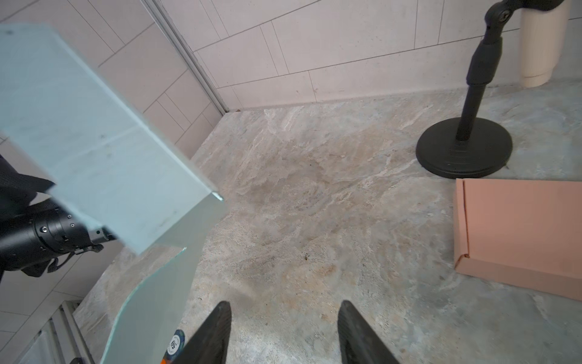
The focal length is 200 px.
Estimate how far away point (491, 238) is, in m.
0.22
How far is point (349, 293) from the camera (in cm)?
28.5
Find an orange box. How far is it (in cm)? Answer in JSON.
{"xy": [518, 220], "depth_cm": 21.8}
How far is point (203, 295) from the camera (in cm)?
38.1
